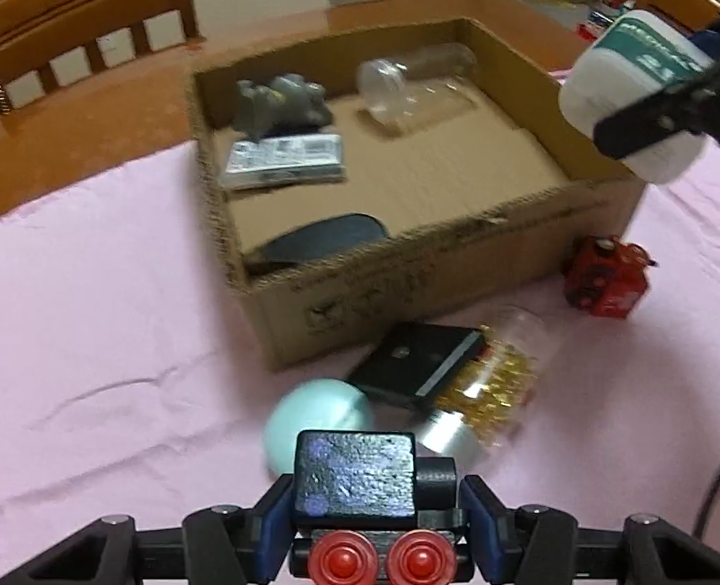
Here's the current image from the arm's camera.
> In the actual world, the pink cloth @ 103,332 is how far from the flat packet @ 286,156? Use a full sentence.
The vector from the pink cloth @ 103,332 to the flat packet @ 286,156 has a length of 0.175 m.
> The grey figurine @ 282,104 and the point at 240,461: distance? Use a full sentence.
The direct distance between the grey figurine @ 282,104 and the point at 240,461 works out to 0.262 m.
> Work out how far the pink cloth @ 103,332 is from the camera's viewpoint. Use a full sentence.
The camera sees the pink cloth @ 103,332 at a depth of 0.300 m.
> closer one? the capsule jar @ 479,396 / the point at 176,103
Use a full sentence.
Of the point at 176,103 and the capsule jar @ 479,396, the one nearer the lens is the capsule jar @ 479,396.
